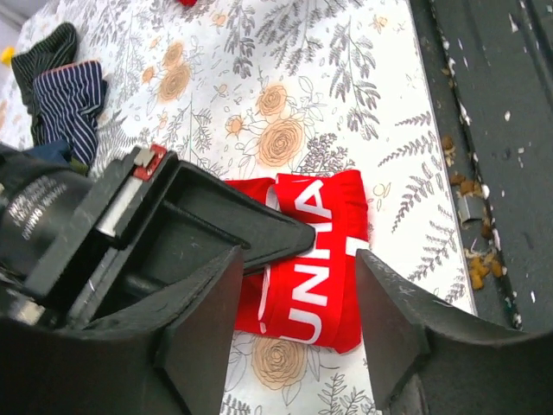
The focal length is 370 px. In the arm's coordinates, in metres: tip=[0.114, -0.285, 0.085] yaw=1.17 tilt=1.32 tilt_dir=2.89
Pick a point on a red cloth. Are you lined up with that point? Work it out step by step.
Red cloth: pixel (307, 310)
Where the gripper would land if lowered vertically: (346, 280)
Error right in the picture ≈ -0.020 m
Error up in the picture ≈ -0.014 m
Picture right, in the arm's axes = (cos(yaw), sin(yaw)) = (cos(1.17), sin(1.17)) = (0.390, 0.921)
Picture up, in the arm's axes = (-sin(yaw), cos(yaw)) = (-0.921, 0.390)
Move = error right * picture right + error up * picture up = -0.020 * (0.390, 0.921) + (-0.014) * (-0.921, 0.390) = (0.005, -0.024) m
Goal = tip + move = (0.114, -0.285) + (0.005, -0.024) = (0.119, -0.309) m
Distance to move = sqrt(0.005^2 + (-0.024)^2) = 0.025 m
Lined up (within 0.02 m)? 0.025 >= 0.02, so no
